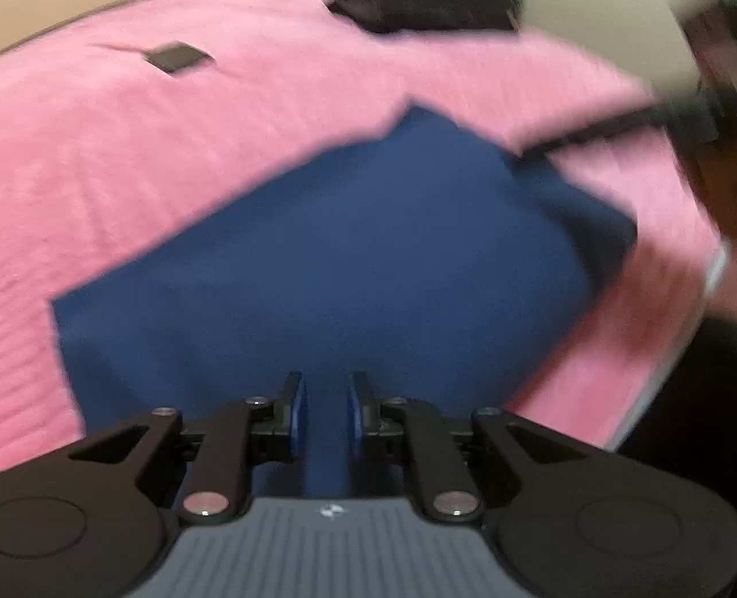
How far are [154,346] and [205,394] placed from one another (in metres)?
0.043

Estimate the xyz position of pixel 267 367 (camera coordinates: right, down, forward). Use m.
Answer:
(-0.044, 0.030, 0.179)

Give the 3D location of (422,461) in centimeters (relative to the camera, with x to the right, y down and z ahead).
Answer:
(1.1, 3.1, 7.7)

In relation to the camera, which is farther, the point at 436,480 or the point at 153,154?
the point at 153,154

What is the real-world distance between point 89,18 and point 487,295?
1711 mm

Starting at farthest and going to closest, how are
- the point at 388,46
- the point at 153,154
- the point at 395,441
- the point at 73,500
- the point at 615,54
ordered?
the point at 615,54, the point at 388,46, the point at 153,154, the point at 395,441, the point at 73,500

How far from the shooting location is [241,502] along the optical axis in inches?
2.48

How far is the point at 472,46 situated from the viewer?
24.55 inches

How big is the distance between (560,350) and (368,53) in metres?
0.529

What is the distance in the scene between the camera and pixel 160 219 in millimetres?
298

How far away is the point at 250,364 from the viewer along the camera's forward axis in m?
0.182

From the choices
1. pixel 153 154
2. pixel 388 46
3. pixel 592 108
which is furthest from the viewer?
pixel 388 46

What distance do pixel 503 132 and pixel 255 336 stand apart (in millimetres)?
350

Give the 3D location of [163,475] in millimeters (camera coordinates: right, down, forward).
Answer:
(-41, 37, 75)

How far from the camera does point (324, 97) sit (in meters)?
0.446

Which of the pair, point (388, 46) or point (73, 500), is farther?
point (388, 46)

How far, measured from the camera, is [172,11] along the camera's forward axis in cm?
88.4

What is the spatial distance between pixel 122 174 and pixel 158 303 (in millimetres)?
214

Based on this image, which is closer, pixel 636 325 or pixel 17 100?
pixel 636 325

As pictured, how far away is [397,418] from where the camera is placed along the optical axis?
105mm

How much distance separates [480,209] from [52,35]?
1.572 m

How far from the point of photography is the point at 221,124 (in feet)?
1.319

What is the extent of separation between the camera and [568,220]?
0.248 m
